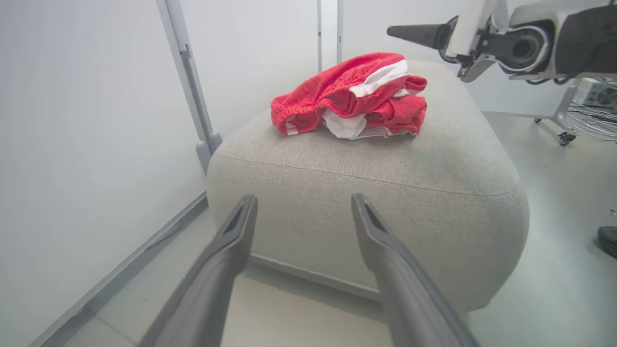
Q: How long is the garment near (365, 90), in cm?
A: About 24.6 centimetres
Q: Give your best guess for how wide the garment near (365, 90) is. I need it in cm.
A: About 13.2 centimetres
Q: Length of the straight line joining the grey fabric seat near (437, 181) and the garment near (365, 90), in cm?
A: About 16.4 centimetres
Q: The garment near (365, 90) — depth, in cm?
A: About 33.9 centimetres
